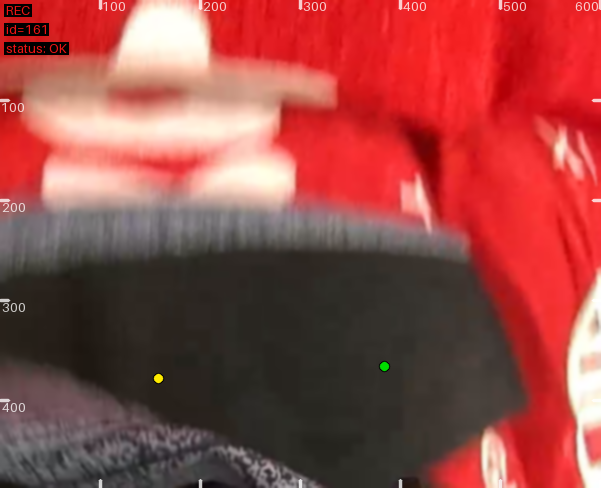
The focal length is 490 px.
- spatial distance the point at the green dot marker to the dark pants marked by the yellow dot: 11.8 cm
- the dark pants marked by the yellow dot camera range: 18.2 cm
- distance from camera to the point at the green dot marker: 24.5 cm
